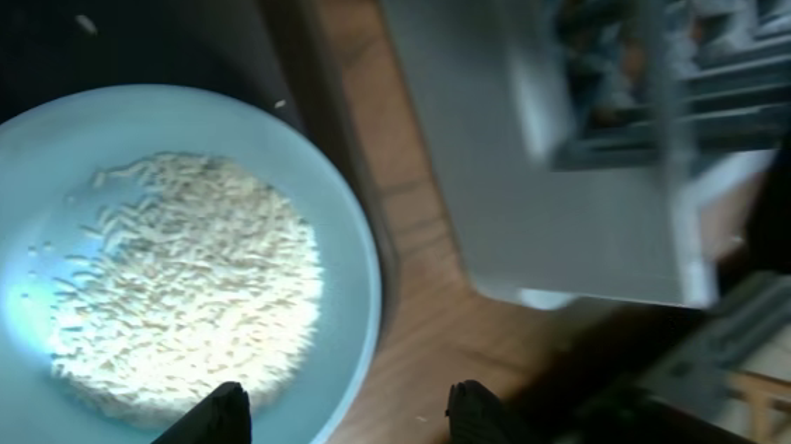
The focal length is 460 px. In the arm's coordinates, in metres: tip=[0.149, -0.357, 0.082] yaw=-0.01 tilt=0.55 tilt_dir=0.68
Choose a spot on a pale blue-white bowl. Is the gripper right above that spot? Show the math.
Pale blue-white bowl: pixel (16, 441)
Going straight down, the gripper lands at: (253, 318)
Gap right in the image: about -0.071 m
Gap up in the image: about -0.029 m
Image right, in the arm's axes = (cos(yaw), sin(yaw)) = (cos(-0.01), sin(-0.01)) = (1.000, -0.010)
Image up, in the arm's axes = (-sin(yaw), cos(yaw)) = (0.010, 1.000)
Move = gap right * image right + gap up * image up = -0.071 * (1.000, -0.010) + (-0.029) * (0.010, 1.000) = (-0.071, -0.028) m
New position = tip + move = (0.149, -0.357) + (-0.071, -0.028) = (0.078, -0.385) m
Length of the move = sqrt((-0.071)^2 + (-0.028)^2) = 0.076 m
Lined up (within 0.02 m)? 0.076 >= 0.02, so no
